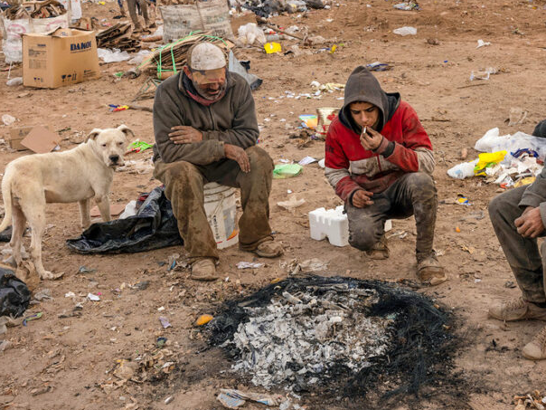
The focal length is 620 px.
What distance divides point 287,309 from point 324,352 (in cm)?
51

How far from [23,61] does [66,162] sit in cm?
647

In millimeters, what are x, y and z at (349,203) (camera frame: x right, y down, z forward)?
(528, -12, 4228)

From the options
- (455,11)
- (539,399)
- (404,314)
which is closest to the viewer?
(539,399)

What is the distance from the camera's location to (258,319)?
147 inches

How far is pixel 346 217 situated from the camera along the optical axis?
4741 millimetres

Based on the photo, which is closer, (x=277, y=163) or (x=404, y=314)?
(x=404, y=314)

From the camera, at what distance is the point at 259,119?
8.34 m

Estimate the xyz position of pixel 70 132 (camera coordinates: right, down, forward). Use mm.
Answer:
(-2697, -975, 8546)

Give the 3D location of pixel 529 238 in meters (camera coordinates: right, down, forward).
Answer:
(1.39, 0.18, 3.24)

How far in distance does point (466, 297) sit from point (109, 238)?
2885 millimetres

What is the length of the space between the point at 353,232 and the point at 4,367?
7.42 ft

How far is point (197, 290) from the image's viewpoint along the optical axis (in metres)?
4.36

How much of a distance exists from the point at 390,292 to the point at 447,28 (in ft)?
33.4

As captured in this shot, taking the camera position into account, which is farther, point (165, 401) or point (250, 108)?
point (250, 108)

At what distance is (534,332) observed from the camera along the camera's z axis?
10.8ft

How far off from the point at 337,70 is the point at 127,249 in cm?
643

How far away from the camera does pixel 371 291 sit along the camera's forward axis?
3876 mm

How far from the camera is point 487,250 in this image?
176 inches

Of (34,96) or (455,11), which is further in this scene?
(455,11)

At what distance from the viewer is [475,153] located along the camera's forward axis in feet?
21.3

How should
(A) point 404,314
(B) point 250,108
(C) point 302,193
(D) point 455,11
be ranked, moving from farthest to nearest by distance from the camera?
(D) point 455,11 → (C) point 302,193 → (B) point 250,108 → (A) point 404,314

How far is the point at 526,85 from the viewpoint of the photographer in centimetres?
824
